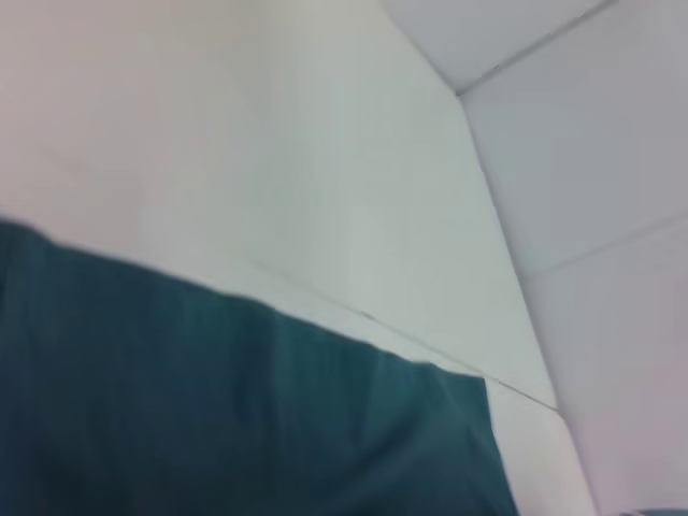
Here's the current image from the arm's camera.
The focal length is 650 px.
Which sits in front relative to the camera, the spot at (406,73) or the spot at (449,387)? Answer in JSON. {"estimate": "spot at (449,387)"}
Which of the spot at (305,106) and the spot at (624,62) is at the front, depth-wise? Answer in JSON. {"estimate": "spot at (305,106)"}
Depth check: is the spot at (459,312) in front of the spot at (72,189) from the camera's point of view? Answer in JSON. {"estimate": false}
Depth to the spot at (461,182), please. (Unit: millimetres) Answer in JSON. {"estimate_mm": 964}
